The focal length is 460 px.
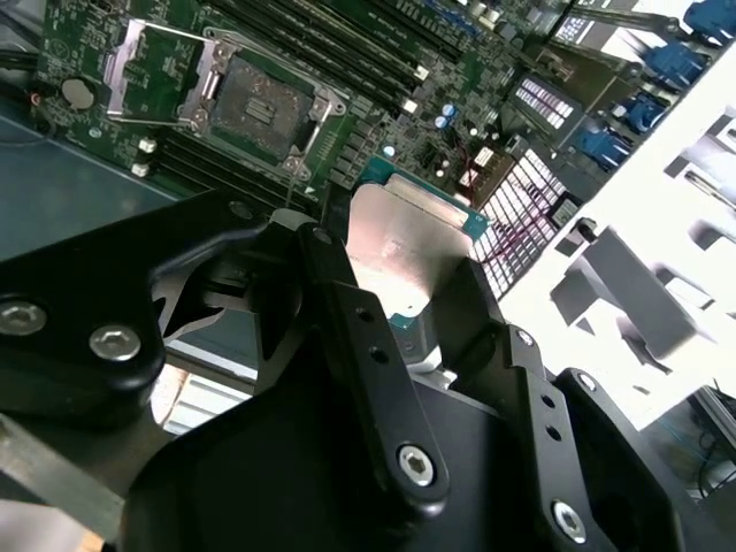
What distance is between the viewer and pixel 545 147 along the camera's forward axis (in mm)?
271

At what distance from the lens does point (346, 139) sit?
32.9 centimetres

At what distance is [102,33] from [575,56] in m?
0.29

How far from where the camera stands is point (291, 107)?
31.5cm

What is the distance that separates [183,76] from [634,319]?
350 mm

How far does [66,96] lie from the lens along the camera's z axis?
1.012ft

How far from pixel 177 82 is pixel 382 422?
0.32m

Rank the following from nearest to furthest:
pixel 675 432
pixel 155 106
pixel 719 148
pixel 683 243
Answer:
1. pixel 155 106
2. pixel 719 148
3. pixel 683 243
4. pixel 675 432

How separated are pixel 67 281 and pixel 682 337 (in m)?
0.31

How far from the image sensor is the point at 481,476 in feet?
0.24

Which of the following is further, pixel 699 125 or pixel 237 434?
pixel 699 125

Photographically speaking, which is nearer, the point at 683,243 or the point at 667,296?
the point at 667,296

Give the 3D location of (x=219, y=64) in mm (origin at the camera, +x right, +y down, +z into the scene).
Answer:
(-97, -137, 298)

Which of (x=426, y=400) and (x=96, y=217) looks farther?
(x=96, y=217)

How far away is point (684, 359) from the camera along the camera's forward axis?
0.27 m

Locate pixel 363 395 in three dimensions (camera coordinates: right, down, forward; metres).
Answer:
(0.000, 0.018, 0.069)

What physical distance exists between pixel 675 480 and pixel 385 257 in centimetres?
9.3

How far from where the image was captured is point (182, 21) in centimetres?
28.8

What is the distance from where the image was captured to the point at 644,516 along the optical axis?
0.269ft

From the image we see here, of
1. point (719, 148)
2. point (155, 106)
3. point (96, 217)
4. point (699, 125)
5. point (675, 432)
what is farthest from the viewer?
point (675, 432)

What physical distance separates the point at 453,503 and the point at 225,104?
30.9cm

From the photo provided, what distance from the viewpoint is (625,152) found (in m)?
0.20

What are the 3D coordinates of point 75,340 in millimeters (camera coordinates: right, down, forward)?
(-39, 9, 61)
